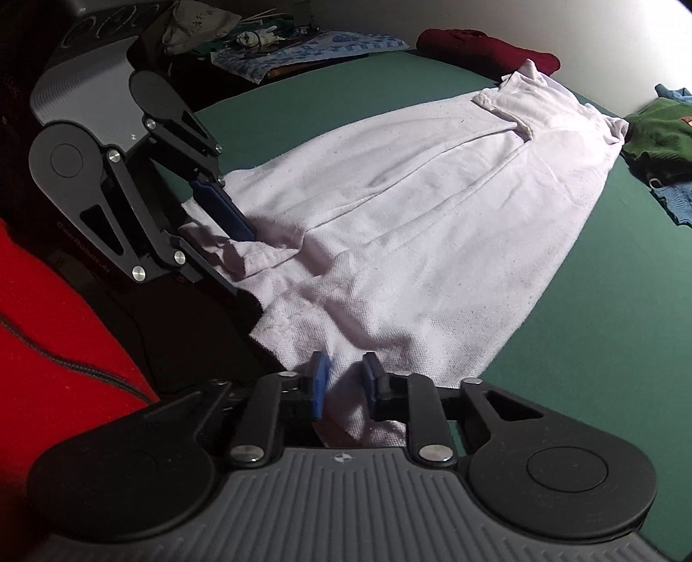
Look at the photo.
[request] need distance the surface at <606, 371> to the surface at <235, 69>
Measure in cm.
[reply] ~84.8 cm
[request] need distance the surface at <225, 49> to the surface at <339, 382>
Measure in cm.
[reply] ~98.2 cm
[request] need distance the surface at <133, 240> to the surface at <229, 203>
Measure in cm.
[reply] ~7.5 cm
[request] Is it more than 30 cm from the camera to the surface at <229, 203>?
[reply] no
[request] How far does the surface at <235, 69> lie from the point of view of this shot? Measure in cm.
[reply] ~61.4 cm
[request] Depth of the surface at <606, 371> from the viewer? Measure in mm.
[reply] ~154 mm
